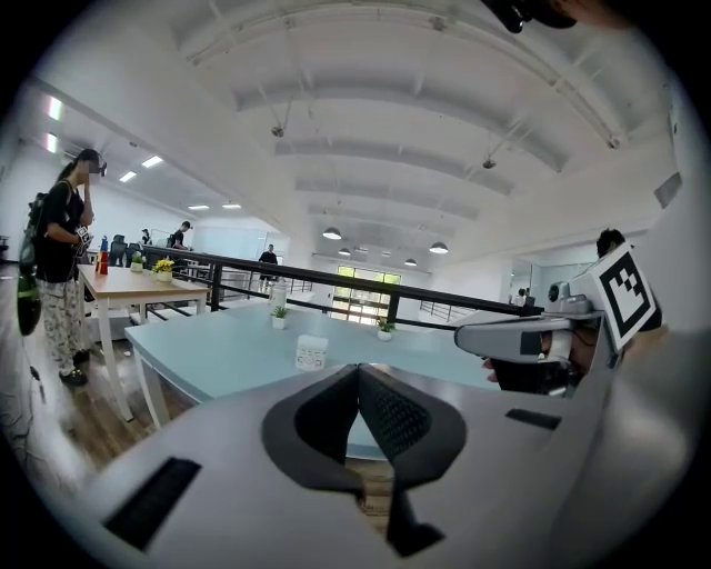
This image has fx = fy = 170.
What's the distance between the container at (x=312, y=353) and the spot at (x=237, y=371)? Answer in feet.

approximately 0.6 feet

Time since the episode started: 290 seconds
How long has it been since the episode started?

290 seconds

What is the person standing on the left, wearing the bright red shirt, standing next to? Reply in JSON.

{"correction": "The person on the left is wearing a black shirt, not a bright red one.", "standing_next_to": "a wooden-topped table"}

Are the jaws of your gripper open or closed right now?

The gripper is closed, with its jaw tips touching.

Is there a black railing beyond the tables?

Yes, a black railing runs behind the tables.

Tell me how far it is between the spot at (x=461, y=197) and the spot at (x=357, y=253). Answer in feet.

approximately 14.9 feet

